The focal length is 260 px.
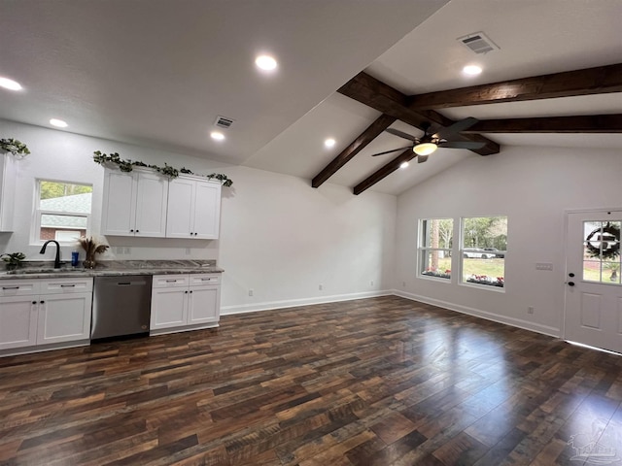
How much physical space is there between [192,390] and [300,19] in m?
3.10

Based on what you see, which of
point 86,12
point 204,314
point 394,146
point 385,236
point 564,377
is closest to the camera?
point 86,12

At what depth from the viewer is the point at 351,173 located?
19.1 ft

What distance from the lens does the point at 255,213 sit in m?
5.24

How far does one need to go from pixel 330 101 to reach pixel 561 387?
424cm

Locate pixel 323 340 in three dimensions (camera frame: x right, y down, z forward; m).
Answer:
(0.18, 1.56, 3.84)

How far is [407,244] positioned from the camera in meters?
7.07

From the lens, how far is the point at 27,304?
3010mm

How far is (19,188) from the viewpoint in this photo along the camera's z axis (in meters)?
3.44

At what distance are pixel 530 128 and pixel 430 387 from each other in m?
3.79

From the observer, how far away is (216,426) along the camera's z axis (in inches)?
79.5

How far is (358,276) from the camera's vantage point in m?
6.72

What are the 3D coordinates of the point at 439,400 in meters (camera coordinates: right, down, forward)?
(1.21, 1.57, 2.47)

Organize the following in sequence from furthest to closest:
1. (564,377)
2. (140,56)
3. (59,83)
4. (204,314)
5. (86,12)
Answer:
1. (204,314)
2. (564,377)
3. (59,83)
4. (140,56)
5. (86,12)

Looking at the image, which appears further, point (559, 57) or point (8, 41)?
point (559, 57)

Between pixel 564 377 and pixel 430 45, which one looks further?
pixel 564 377

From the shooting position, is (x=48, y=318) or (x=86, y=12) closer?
(x=86, y=12)

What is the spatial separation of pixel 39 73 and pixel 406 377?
451 centimetres

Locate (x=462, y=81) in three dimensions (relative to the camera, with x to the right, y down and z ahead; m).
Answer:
(1.75, -1.76, 3.05)

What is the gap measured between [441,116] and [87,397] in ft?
18.3

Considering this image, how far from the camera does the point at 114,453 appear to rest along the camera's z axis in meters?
1.72

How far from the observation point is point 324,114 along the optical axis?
12.6 feet

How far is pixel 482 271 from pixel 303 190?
4184mm
